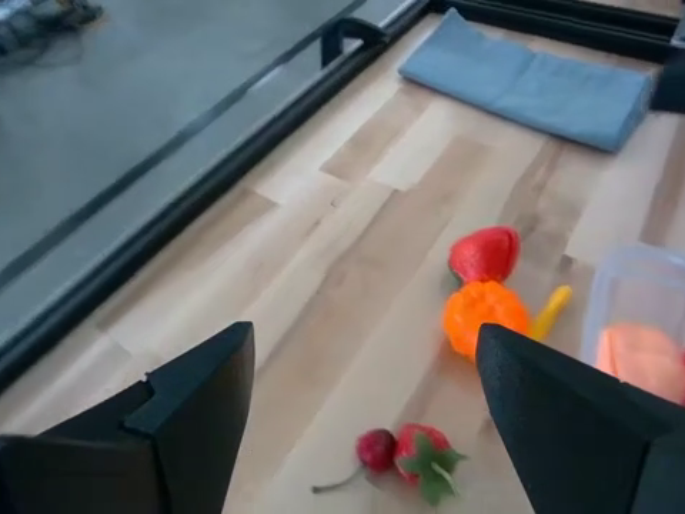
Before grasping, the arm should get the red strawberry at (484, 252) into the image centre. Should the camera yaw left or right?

Right

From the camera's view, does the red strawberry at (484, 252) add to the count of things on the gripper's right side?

Yes

